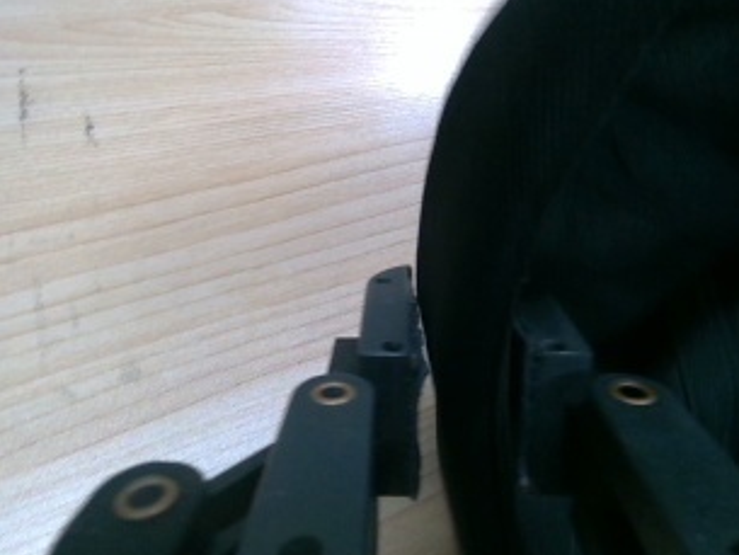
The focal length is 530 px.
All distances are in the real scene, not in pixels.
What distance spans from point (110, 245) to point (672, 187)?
6.28 inches

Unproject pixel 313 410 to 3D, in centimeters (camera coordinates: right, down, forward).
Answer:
(-0.7, 1.7, 6.7)

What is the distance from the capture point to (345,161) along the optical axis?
19.8cm

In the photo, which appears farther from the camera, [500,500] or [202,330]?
[202,330]

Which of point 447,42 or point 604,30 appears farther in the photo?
point 447,42

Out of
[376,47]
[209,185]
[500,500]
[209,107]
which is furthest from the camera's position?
[376,47]

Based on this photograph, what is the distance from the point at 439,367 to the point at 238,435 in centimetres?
7.5

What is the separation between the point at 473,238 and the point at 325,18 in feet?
0.681

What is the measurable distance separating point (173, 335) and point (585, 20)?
0.426 ft

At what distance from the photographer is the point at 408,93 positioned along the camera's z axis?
0.739 feet

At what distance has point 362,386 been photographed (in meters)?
0.072

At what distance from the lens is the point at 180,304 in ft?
0.518

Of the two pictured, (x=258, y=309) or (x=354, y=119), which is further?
(x=354, y=119)

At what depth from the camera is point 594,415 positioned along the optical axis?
6.6 centimetres

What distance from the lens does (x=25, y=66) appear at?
0.670 feet

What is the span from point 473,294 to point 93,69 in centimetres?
19.7

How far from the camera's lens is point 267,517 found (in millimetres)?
51

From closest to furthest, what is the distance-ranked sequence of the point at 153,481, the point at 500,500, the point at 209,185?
the point at 153,481 < the point at 500,500 < the point at 209,185

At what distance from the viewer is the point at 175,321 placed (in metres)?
0.155

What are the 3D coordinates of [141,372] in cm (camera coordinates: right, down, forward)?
(-6.2, 2.6, 14.6)

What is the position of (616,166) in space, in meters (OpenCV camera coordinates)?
(0.058, -0.026, 0.121)

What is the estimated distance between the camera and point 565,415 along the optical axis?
7.4 cm
